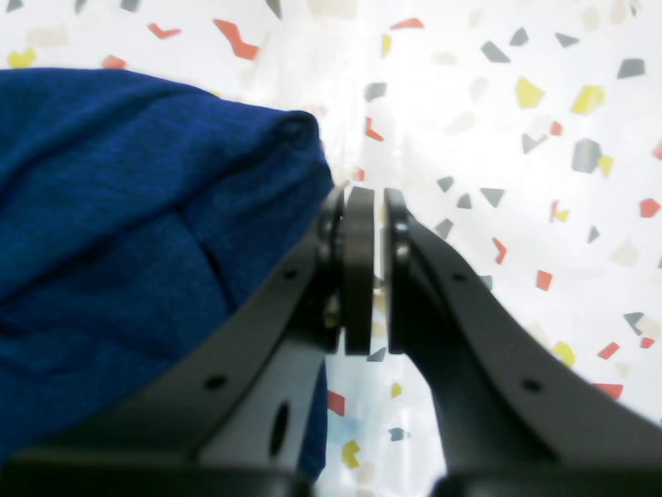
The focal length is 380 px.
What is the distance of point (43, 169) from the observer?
143mm

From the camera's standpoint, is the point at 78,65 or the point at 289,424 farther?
the point at 78,65

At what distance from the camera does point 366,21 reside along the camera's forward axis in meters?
0.148

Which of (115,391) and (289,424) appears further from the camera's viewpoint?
(115,391)

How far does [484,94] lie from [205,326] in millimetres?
144

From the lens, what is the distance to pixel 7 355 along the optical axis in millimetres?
163

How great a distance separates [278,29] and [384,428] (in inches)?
6.68

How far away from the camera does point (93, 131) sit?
0.140 meters

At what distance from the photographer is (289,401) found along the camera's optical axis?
2.99 inches

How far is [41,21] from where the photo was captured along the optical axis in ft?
0.514

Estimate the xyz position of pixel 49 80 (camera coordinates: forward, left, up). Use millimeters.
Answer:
(144, 99, 59)

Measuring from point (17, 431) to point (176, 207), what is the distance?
11.6cm

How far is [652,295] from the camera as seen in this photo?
0.492ft

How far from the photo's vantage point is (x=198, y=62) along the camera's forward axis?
0.504 feet

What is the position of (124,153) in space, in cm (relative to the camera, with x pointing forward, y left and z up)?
(14.1, 7.2, 3.3)

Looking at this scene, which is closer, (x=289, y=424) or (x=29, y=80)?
(x=289, y=424)

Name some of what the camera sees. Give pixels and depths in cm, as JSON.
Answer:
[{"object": "t-shirt", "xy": [81, 221], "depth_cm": 14.4}]

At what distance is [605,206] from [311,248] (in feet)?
0.436
